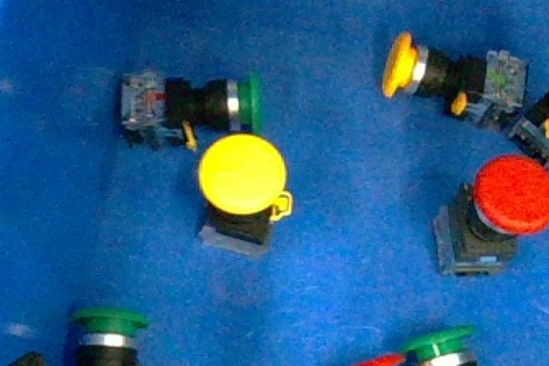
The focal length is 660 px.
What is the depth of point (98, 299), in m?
0.312
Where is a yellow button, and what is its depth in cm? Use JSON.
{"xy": [241, 169], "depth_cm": 28.8}
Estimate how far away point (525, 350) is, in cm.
31.5
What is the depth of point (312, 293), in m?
0.325
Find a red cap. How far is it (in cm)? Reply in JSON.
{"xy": [517, 193], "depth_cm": 27.4}
